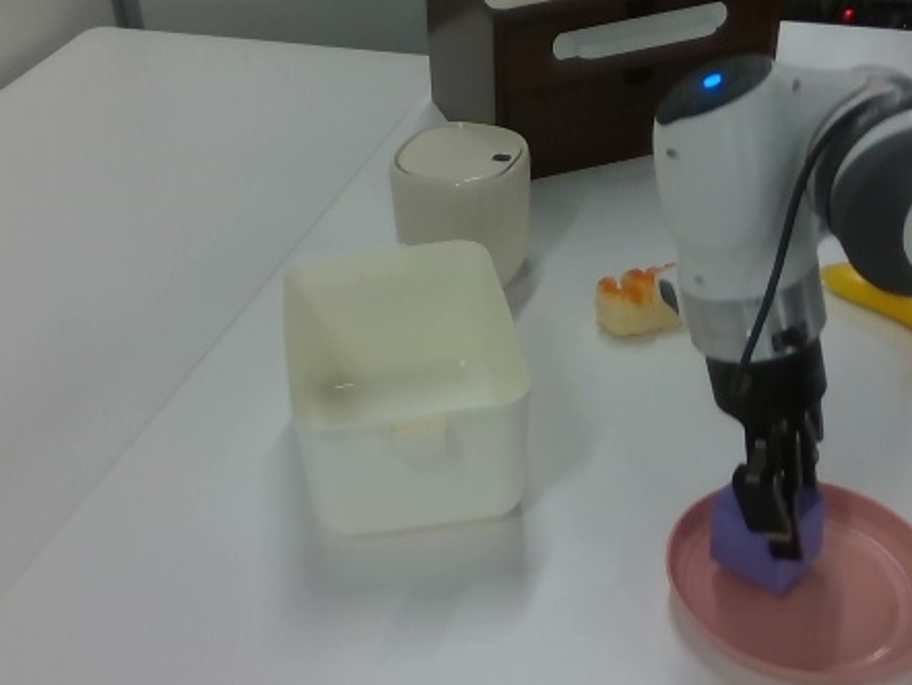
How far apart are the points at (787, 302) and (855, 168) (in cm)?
10.8
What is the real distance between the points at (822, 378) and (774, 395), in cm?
4.0
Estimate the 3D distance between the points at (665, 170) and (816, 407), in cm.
19.7
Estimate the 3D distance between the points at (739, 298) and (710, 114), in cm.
11.9
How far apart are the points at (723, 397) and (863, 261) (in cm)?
17.1
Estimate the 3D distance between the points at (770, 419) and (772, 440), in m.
0.017
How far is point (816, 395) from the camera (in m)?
0.821
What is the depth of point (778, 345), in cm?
78.5
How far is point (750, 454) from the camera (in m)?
0.838
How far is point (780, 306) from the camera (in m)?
0.772
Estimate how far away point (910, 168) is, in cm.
65.9
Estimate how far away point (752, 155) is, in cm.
72.5
